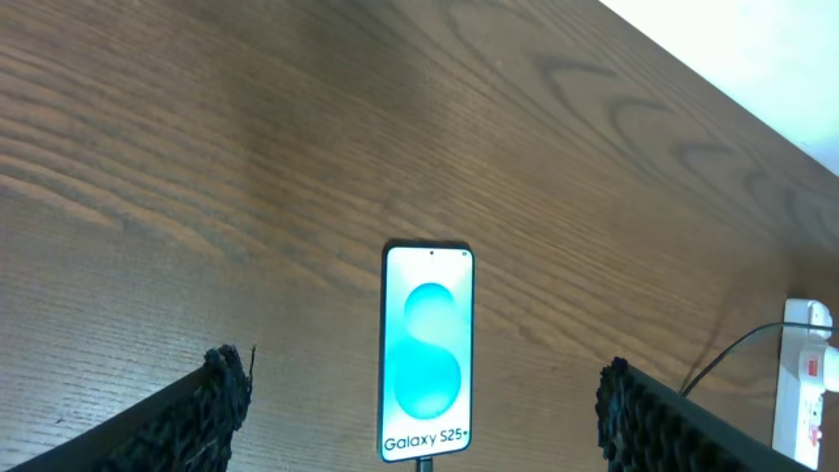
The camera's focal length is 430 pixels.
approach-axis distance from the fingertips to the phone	7.2 inches.
